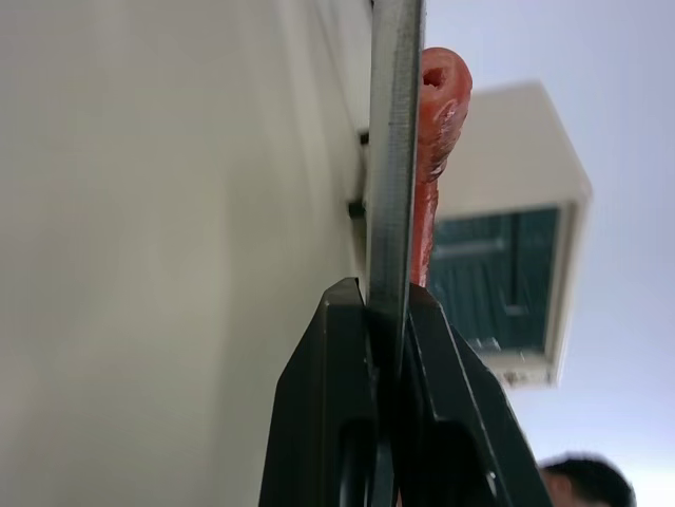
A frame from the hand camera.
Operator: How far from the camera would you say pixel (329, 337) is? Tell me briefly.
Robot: The camera is separated from pixel (329, 337) by 65 mm.
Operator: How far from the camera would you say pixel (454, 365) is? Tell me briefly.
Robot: The camera is separated from pixel (454, 365) by 62 mm.
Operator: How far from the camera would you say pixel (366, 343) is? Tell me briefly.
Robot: The camera is separated from pixel (366, 343) by 65 mm.
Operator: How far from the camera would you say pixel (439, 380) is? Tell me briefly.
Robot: The camera is separated from pixel (439, 380) by 60 mm.
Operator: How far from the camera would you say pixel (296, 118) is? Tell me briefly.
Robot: The camera is separated from pixel (296, 118) by 230 mm.
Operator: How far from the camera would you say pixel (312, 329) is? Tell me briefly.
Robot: The camera is separated from pixel (312, 329) by 70 mm.
